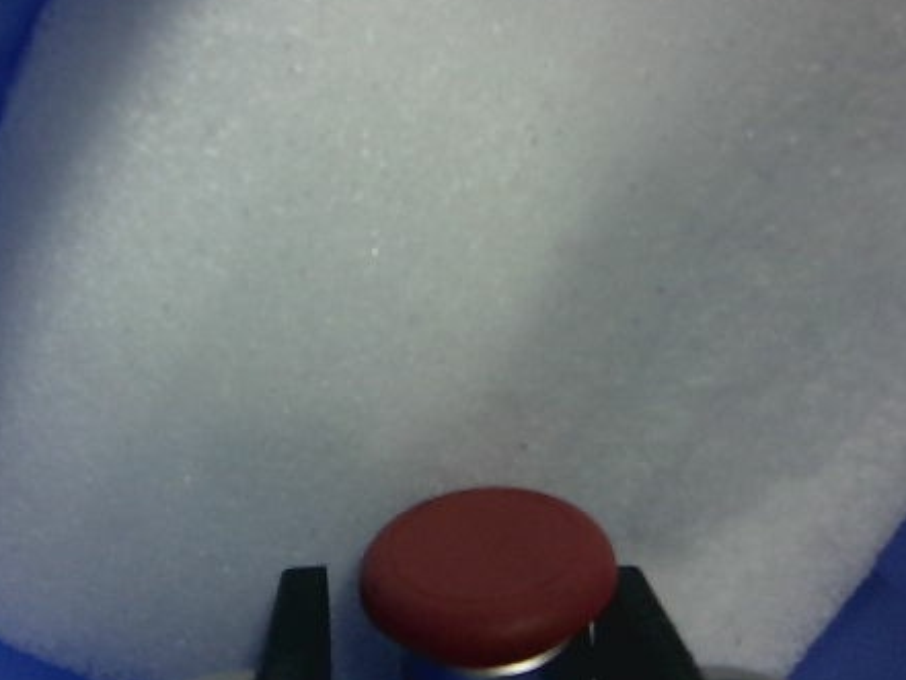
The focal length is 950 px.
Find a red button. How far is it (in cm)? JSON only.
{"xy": [483, 578], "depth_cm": 13.8}
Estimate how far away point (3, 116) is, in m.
0.15
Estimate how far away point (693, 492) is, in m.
0.17
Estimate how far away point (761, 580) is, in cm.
17.0
